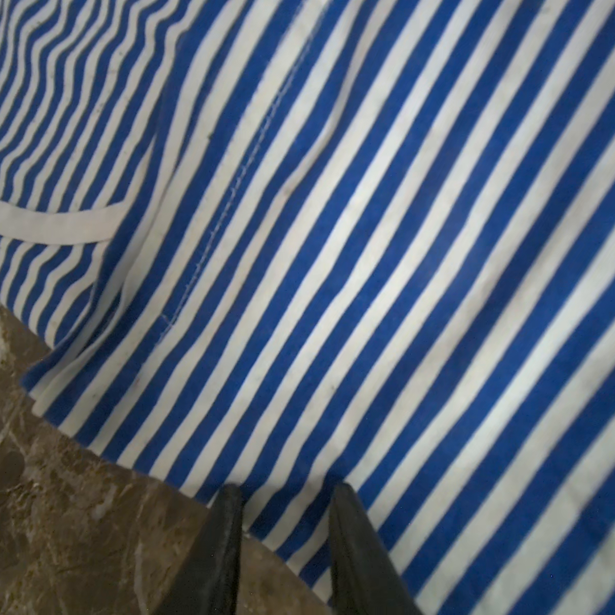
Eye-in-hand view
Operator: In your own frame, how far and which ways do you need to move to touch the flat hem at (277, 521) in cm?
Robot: Left 0.2 cm, down 1.2 cm, forward 0.2 cm.
